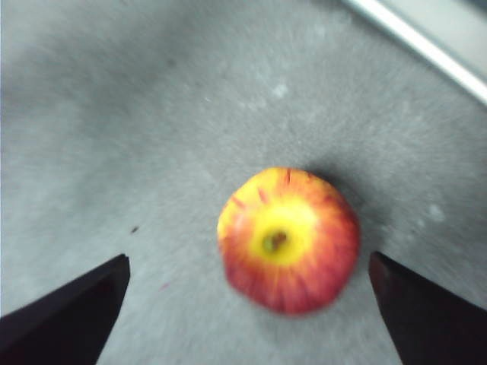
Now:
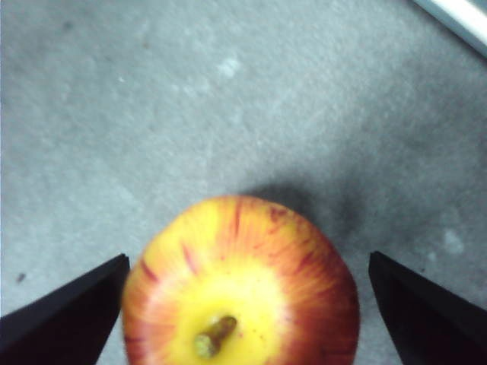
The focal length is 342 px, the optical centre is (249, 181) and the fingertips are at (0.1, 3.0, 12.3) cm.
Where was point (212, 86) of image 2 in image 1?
[268, 103]
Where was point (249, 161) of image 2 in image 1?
[292, 154]
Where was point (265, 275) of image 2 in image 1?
[304, 204]
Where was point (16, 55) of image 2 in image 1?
[136, 82]
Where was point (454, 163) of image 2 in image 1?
[439, 159]
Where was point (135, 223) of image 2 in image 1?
[213, 195]
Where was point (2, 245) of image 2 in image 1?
[122, 207]
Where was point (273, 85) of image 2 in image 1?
[310, 103]
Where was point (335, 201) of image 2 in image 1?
[352, 183]
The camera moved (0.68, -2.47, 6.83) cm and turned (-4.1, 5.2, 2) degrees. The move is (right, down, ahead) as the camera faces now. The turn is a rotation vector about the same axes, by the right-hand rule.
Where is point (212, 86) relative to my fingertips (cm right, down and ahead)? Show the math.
In image 1: (268, 103)
Lens distortion: small
With the camera's turn undone = (268, 103) rotated by (4.1, -5.2, -2) degrees = (234, 77)
Shift in x = 234 - 212 = 22 px
Pixels from centre = 234 - 249 = -15 px
Depth = (focal length * move right - pixels from centre * move ahead) / shift = (342 * 0.68 - (-15) * 6.83) / 22 = (232.56 - (-102.45)) / 22 = 335.01 / 22 = 15.2 cm
Right of the camera = (x - centre x) * depth / focal length = (212 - 249) * 15.2 / 342 = -1.6 cm
Down from the camera = (y - centre y) * depth / focal length = (86 - 181) * 15.2 / 342 = -4.2 cm
From the fingertips = (right, down, depth) - fingertips = (-1.6, -4.2, 15.2) - (0.1, 3.0, 12.3) = (-1.7, -7.2, 2.9) cm
Would closing now pinch that exact spot? no
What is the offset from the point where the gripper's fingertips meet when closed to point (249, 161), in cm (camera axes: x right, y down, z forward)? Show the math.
In image 1: (292, 154)
Lens distortion: small
With the camera's turn undone = (292, 154) rotated by (4.1, -5.2, -2) degrees = (260, 129)
Shift in y = 129 - 161 = -32 px
Pixels from centre = 129 - 181 = -52 px
Depth = (focal length * move down - pixels from centre * move ahead) / shift = (342 * (-2.47) - (-52) * 6.83) / (-32) = (-844.74 - (-355.16)) / (-32) = -489.58 / (-32) = 15.3 cm
Right of the camera = (x - centre x) * depth / focal length = (249 - 249) * 15.3 / 342 = 0.0 cm
Down from the camera = (y - centre y) * depth / focal length = (161 - 181) * 15.3 / 342 = -0.9 cm
From the fingertips = (right, down, depth) - fingertips = (0.0, -0.9, 15.3) - (0.1, 3.0, 12.3) = (-0.1, -3.9, 3.0) cm
Would closing now pinch that exact spot? no
